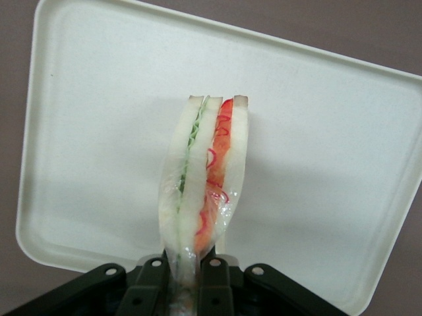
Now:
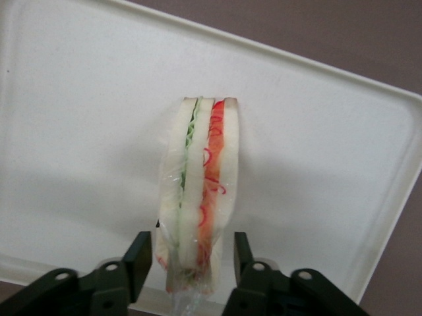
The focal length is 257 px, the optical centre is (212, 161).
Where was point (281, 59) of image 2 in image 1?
[298, 52]
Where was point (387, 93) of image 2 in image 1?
[399, 78]
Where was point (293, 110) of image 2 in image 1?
[310, 98]
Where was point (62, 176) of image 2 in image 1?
[100, 168]
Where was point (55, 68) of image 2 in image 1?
[92, 70]
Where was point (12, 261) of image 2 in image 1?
[57, 248]
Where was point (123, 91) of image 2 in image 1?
[154, 88]
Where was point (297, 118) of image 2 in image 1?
[315, 106]
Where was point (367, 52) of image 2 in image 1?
[379, 42]
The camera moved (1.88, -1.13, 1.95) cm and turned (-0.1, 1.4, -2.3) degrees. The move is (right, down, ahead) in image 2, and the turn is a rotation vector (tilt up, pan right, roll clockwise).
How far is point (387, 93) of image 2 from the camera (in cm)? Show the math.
In image 1: (399, 78)
Lens distortion: small
With the camera's turn undone = (399, 78) rotated by (0.1, -1.4, 2.3) degrees = (393, 86)
Parallax in y = 86 - 93 = -7 px, too small to triangulate
Depth: about 22.3 cm
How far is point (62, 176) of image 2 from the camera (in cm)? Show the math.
In image 1: (100, 168)
Lens distortion: small
With the camera's turn undone = (100, 168) rotated by (0.1, -1.4, 2.3) degrees = (92, 163)
Parallax in x = 92 - 62 = 30 px
Pixels from centre = 92 - 212 = -120 px
Depth = (focal length * move right - pixels from centre * move ahead) / parallax = (257 * 1.88 - (-120) * 1.95) / 30 = (483.16 - (-234)) / 30 = 717.16 / 30 = 23.9 cm
